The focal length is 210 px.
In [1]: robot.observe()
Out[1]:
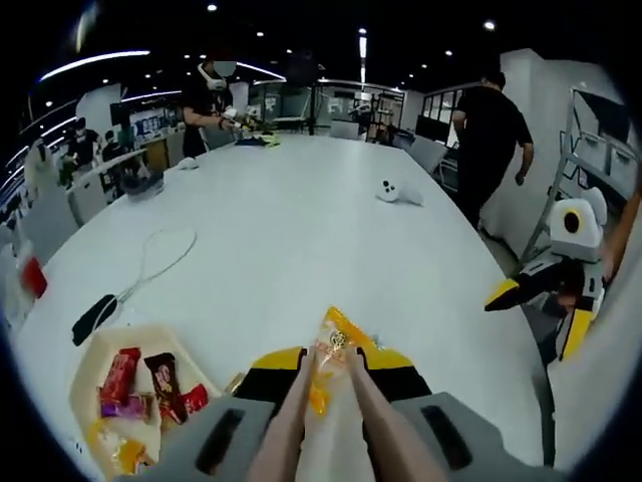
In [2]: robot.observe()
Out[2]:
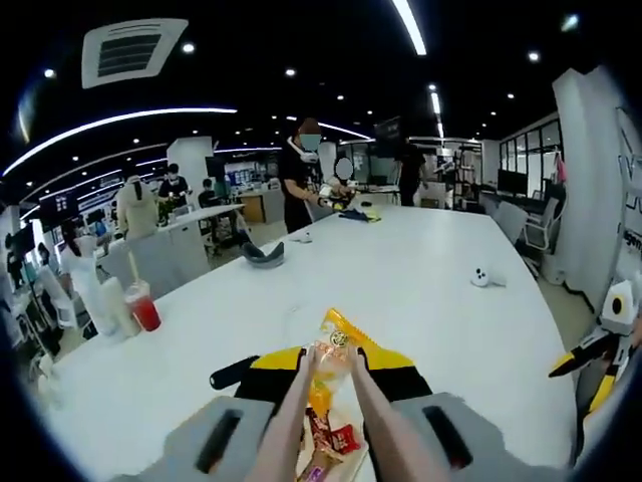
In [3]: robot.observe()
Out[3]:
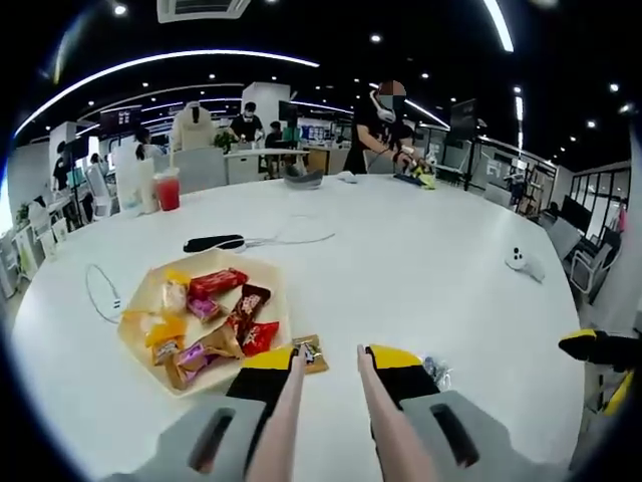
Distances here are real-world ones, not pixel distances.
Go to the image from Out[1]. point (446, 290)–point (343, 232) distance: 207 mm
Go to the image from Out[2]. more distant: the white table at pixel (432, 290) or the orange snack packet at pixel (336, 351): the white table
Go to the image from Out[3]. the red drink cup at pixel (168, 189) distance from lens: 480 mm
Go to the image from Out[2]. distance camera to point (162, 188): 2719 mm
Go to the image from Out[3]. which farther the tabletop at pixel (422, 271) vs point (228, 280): the tabletop at pixel (422, 271)
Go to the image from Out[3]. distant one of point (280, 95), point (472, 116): point (280, 95)
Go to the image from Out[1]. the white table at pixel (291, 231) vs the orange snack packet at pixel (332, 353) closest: the orange snack packet
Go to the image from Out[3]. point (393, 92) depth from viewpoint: 1098 mm
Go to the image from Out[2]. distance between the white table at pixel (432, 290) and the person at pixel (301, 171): 1184 mm
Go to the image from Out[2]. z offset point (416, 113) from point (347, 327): 4218 mm
